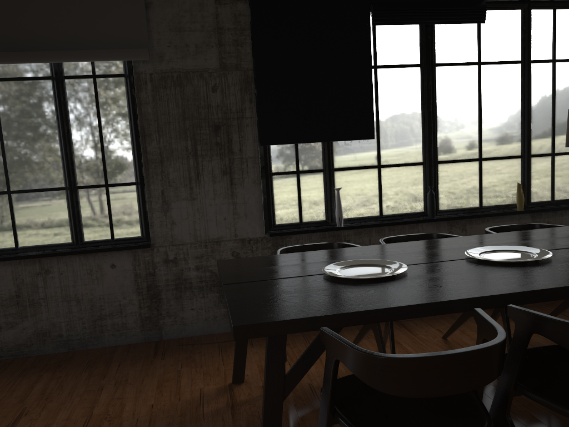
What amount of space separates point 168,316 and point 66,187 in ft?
5.27

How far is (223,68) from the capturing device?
4.79m

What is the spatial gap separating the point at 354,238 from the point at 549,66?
116 inches

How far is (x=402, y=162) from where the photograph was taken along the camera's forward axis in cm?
534

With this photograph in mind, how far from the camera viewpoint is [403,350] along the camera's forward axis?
4.35 m

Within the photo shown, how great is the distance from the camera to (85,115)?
4719mm

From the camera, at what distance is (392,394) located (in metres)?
1.84

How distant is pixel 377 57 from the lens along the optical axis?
16.9 ft

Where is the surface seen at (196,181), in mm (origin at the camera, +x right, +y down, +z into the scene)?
(-872, -474, 4877)

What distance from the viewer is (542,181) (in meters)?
5.67

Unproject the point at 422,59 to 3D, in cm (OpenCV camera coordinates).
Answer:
(146, -180, 523)

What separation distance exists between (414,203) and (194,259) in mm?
2461

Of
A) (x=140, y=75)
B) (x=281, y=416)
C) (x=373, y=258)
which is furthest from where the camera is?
(x=140, y=75)

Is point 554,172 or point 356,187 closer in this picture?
point 356,187

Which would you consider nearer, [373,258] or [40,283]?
[373,258]

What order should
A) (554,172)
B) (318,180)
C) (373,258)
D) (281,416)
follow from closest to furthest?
(281,416) → (373,258) → (318,180) → (554,172)

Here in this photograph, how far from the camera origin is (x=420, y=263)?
3.23 m

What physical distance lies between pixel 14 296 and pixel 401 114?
4.30 metres

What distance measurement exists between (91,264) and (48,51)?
1979 millimetres

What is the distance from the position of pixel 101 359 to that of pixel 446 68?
15.1ft

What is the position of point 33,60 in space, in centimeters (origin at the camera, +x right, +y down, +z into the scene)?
(-223, -149, 436)

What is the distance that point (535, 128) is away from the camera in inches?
219
